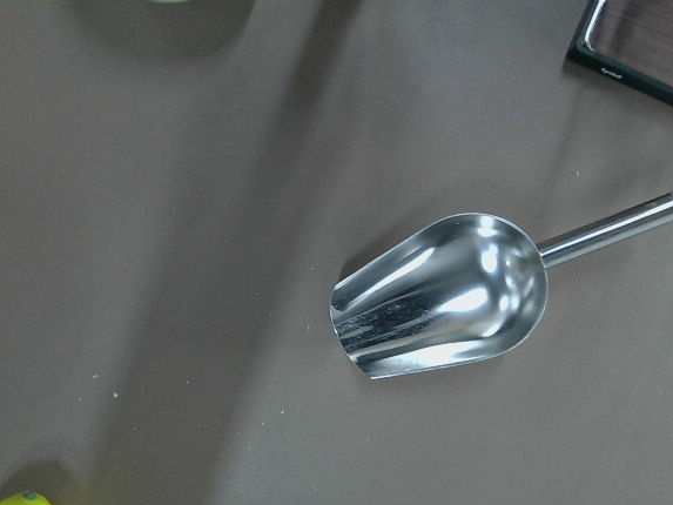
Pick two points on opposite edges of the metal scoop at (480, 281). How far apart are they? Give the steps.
True size ~ 20.7 cm
Edges: (344, 350), (621, 211)
Size in the image = sqrt((621 - 344)**2 + (350 - 211)**2) = 310 px
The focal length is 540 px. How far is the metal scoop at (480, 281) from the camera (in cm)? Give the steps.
Distance from the camera = focal length * true size / size in the image = 540 * 20.7 / 310 = 36.1 cm
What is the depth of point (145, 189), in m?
0.380
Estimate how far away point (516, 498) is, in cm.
40.2
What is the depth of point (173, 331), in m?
0.384
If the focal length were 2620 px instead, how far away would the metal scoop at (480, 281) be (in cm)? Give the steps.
Distance from the camera = focal length * true size / size in the image = 2620 * 20.7 / 310 = 174.9 cm
